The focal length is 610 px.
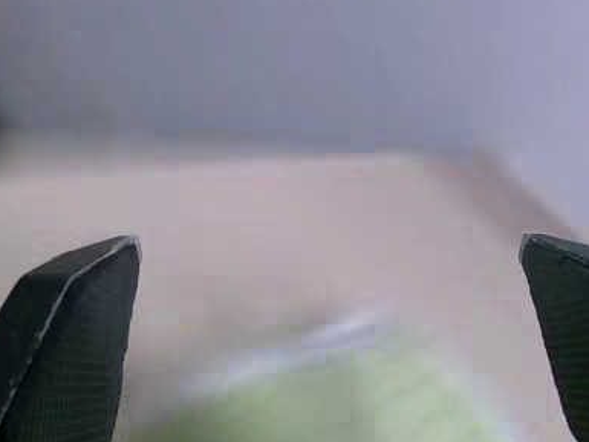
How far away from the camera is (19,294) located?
7.1 cm

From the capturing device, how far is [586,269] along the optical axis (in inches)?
3.23

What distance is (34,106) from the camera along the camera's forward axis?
843 mm

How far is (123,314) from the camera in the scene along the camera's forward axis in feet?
0.306

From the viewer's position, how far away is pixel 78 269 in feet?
0.257

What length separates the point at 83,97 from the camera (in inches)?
32.95

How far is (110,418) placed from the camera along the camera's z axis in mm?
86

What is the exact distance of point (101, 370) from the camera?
0.266 ft
